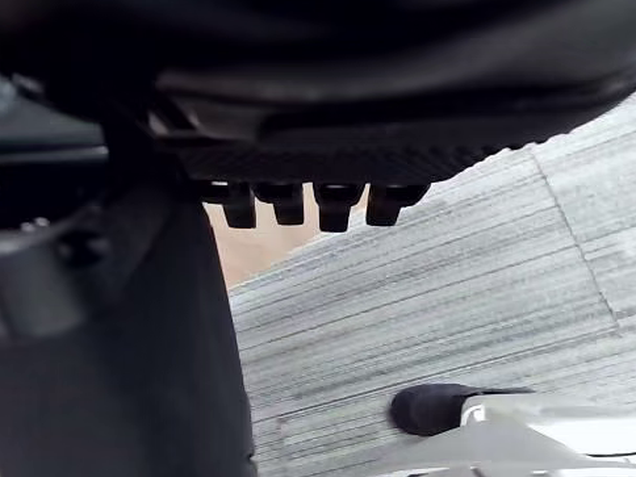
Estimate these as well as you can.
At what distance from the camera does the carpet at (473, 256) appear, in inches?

Roughly 23.3 inches.

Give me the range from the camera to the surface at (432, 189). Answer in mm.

Roughly 644 millimetres.

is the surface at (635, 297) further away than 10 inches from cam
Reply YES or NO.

YES.

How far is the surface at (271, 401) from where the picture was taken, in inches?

Roughly 23.9 inches.

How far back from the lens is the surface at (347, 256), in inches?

Roughly 25.6 inches.

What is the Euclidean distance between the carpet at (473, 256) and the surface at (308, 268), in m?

Roughly 0.258 metres.

